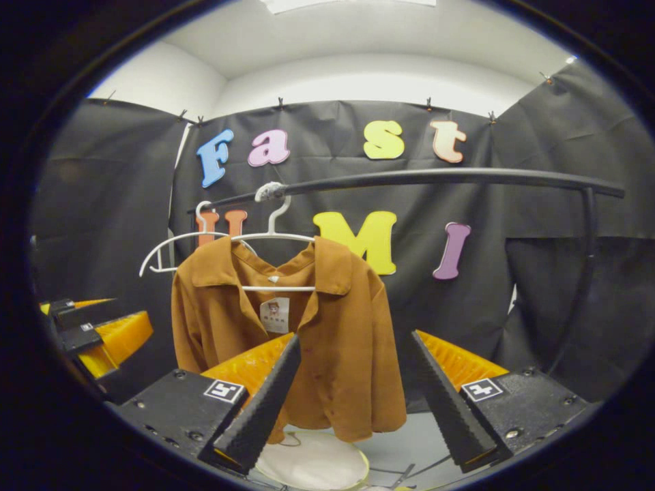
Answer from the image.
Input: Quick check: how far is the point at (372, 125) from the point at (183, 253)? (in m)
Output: The distance is about 1.276 m.
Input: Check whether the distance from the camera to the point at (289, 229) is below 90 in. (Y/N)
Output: Y
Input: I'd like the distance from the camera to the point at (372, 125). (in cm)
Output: About 95.2 cm from the camera.
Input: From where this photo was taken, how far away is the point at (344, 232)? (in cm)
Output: 94.7 cm from the camera.
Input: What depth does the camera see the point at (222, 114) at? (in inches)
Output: That's 43.9 in.
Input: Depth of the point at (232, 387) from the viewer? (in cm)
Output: Estimated at 6.8 cm.
